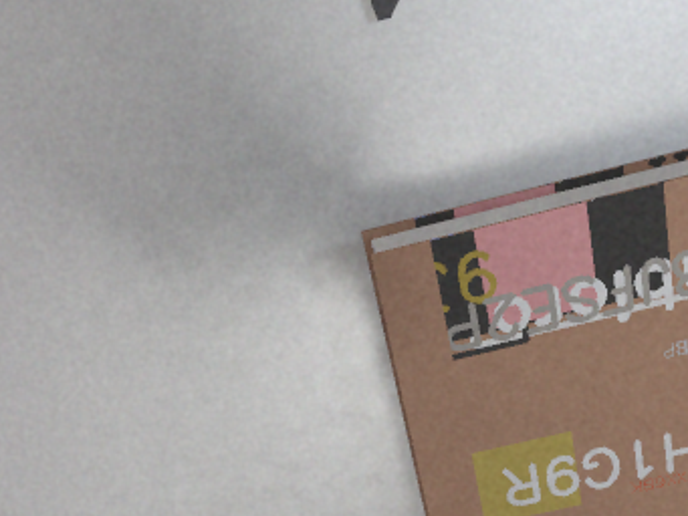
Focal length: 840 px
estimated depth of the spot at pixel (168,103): 0.16 m
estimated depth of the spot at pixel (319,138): 0.17 m
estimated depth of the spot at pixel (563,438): 0.16 m
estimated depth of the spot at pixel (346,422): 0.18 m
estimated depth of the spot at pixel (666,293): 0.16 m
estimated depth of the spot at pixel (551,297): 0.16 m
